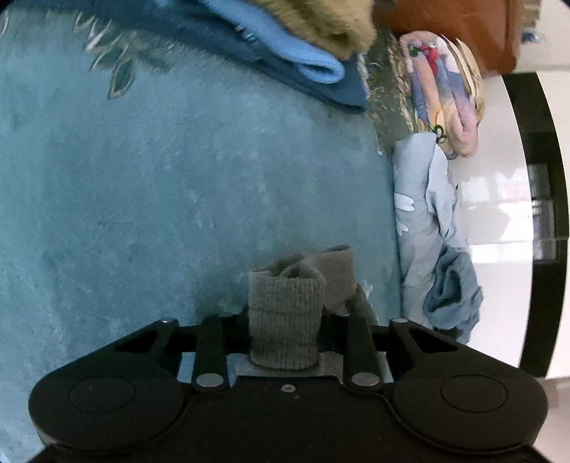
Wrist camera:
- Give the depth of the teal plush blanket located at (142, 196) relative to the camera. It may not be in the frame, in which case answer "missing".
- 11.9 centimeters.
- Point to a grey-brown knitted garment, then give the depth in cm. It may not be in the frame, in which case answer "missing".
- (285, 306), 10.8 centimeters
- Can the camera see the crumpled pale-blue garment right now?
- Yes.
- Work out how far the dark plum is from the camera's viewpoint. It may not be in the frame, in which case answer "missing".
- missing
